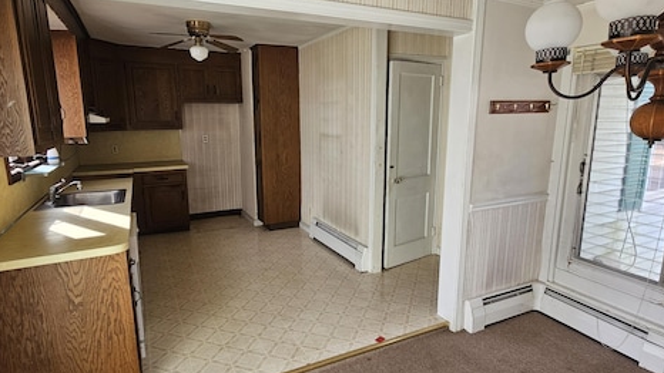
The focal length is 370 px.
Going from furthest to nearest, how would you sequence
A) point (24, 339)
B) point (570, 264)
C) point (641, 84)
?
1. point (570, 264)
2. point (24, 339)
3. point (641, 84)

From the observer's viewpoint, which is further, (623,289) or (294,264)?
(294,264)

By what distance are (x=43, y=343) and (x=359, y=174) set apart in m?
2.74

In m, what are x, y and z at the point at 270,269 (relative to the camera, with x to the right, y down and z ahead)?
(-0.64, 0.84, 3.72)

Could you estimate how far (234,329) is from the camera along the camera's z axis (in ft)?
8.78

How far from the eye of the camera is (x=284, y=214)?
4.98 m

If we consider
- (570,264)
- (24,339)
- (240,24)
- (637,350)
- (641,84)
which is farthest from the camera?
(240,24)

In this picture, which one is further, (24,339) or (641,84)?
(24,339)

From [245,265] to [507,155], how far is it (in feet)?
8.73

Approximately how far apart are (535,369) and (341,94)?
9.40 feet

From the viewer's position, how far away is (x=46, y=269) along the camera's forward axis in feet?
5.66

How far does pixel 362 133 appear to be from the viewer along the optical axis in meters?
3.61

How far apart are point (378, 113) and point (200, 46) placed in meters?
1.83

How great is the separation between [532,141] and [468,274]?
1095 millimetres

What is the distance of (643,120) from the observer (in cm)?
115

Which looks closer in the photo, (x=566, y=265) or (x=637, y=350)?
(x=637, y=350)

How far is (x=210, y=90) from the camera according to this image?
16.3ft

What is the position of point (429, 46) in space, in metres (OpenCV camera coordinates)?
(0.95, -1.38, 3.63)

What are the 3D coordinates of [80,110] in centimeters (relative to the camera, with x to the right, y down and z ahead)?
(-208, -63, 292)

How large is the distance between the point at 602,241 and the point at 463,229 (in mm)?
1015

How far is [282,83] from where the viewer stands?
4.66 meters

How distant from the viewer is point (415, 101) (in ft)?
12.0

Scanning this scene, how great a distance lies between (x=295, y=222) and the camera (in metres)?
5.10
